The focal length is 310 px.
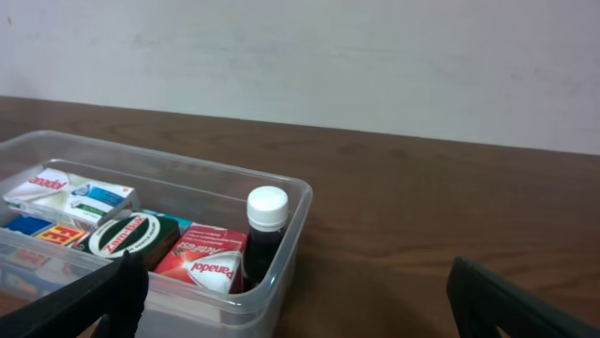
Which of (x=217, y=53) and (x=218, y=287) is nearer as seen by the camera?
(x=218, y=287)

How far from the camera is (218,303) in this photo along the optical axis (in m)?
0.183

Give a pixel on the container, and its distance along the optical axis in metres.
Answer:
(299, 211), 0.236 metres

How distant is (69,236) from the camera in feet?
0.921

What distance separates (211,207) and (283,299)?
0.118m

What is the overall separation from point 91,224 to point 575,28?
0.695 metres

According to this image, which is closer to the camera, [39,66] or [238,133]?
[238,133]

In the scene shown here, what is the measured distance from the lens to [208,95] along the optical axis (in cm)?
60.2

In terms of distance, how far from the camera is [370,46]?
0.512 meters

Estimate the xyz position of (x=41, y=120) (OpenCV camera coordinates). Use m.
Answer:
(-0.489, -0.090, 0.576)

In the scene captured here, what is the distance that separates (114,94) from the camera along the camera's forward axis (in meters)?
0.636

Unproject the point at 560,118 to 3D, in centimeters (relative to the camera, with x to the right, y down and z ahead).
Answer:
(46.4, -8.7, 53.2)

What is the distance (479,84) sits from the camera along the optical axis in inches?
20.53

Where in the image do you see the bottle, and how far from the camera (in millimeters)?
[265,230], 212 millimeters

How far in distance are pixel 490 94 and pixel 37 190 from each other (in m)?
0.653

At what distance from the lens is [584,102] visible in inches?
20.20

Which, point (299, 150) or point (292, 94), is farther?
point (292, 94)

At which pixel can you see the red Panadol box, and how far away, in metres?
[202,265], 0.255 metres

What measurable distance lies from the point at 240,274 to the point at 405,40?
448 mm

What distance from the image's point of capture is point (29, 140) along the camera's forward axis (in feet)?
1.014
